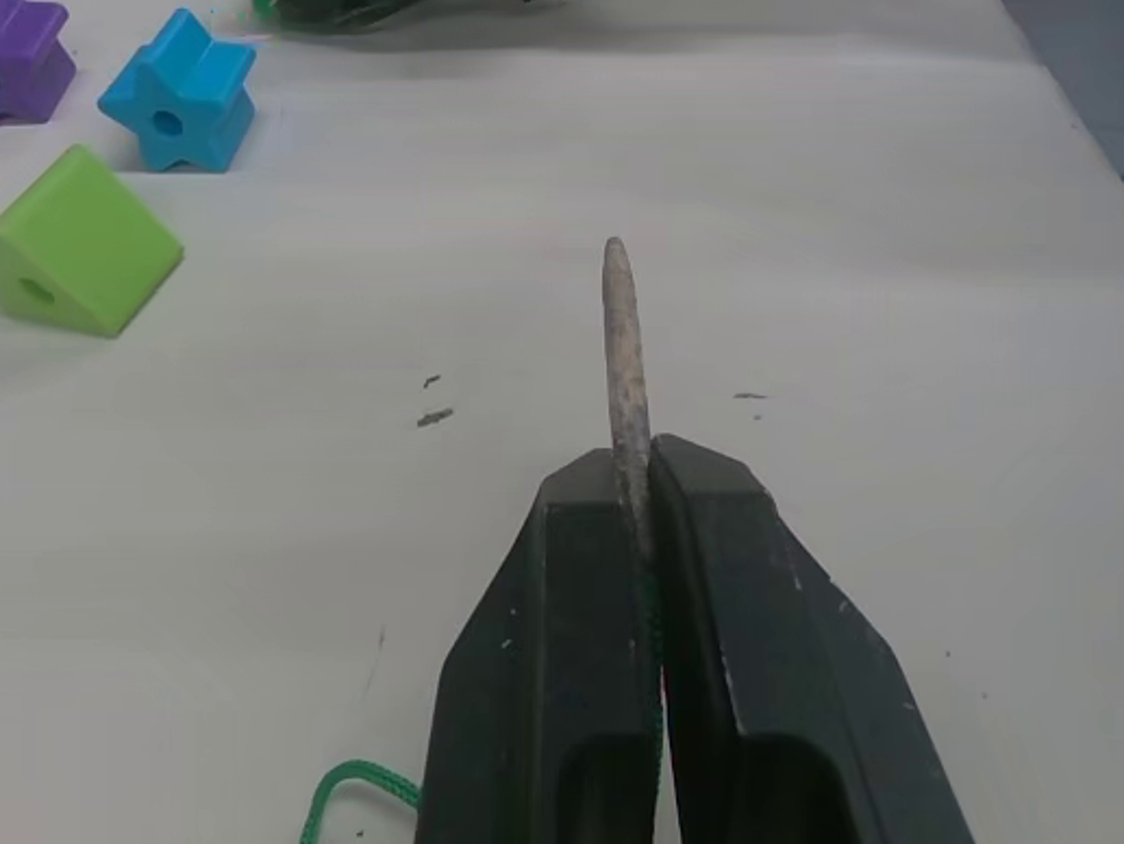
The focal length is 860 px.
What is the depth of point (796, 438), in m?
0.164
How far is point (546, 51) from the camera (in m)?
0.258
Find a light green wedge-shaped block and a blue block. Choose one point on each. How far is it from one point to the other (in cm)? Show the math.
Light green wedge-shaped block: at (77, 249), depth ~ 18.3 cm
Blue block: at (179, 92), depth ~ 21.0 cm
Difference in the image plane ~ 4.4 cm
Depth difference = 21.0 - 18.3 = 2.7 cm
Straight-line distance = sqrt(difference in the image plane**2 + depth difference**2) = sqrt(4.4**2 + 2.7**2) = 5.2 cm
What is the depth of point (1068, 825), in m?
0.119
